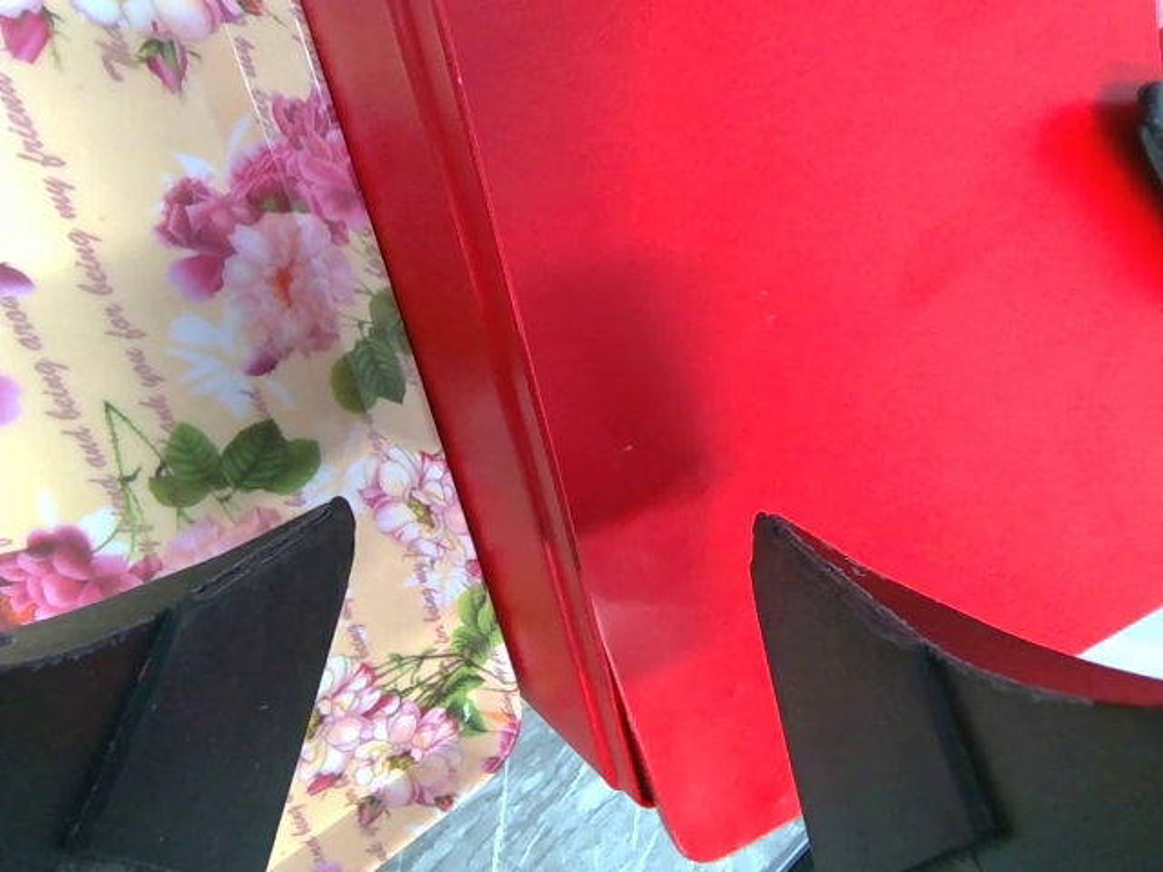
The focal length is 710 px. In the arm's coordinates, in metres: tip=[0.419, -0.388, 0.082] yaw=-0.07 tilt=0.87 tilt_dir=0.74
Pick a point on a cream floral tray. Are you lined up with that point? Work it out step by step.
Cream floral tray: pixel (208, 373)
Spot straight below the gripper: (536, 516)
Gap right in the picture ~ -0.050 m
Gap up in the picture ~ 0.029 m
Picture right, in the arm's axes = (cos(yaw), sin(yaw)) = (cos(-0.07), sin(-0.07)) = (0.998, -0.070)
Picture up, in the arm's axes = (-sin(yaw), cos(yaw)) = (0.070, 0.998)
Move = gap right * picture right + gap up * picture up = -0.050 * (0.998, -0.070) + 0.029 * (0.070, 0.998) = (-0.048, 0.032) m
Goal = tip + move = (0.419, -0.388) + (-0.048, 0.032) = (0.371, -0.356) m
Distance to move = sqrt((-0.048)**2 + 0.032**2) = 0.058 m
Lined up (within 0.02 m)? 0.058 >= 0.02, so no
